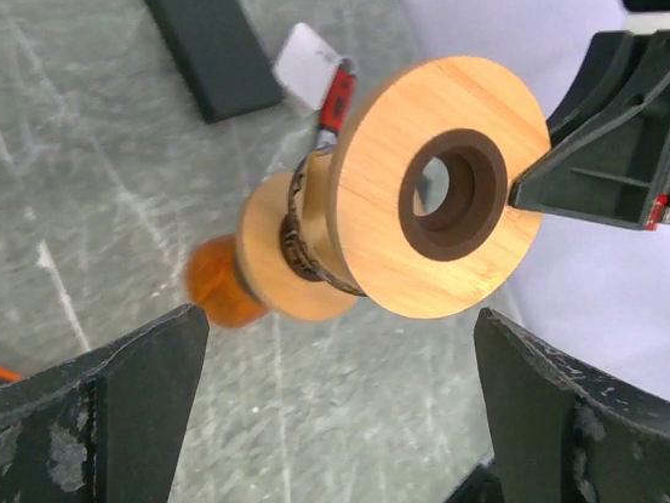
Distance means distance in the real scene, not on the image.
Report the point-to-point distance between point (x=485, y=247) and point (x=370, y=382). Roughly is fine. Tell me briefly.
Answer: 39 centimeters
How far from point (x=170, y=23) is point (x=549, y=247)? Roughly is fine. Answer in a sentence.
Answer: I'd say 63 centimeters.
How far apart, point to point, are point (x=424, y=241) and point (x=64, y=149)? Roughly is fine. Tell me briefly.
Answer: Estimated: 36 centimeters.
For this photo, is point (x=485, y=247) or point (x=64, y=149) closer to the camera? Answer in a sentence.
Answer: Point (x=485, y=247) is closer.
